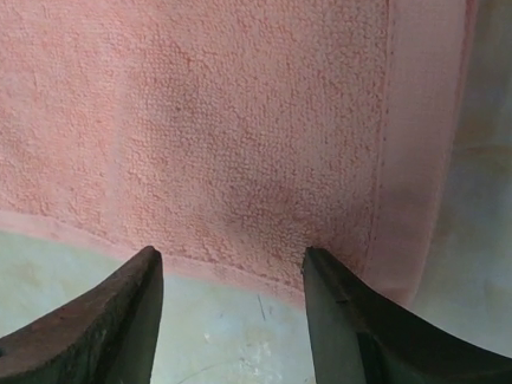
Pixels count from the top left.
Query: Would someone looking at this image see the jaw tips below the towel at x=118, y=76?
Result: yes
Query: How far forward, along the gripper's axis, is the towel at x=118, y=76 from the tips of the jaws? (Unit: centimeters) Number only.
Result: 5.7
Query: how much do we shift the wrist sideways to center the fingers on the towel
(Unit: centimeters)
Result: left by 3.9
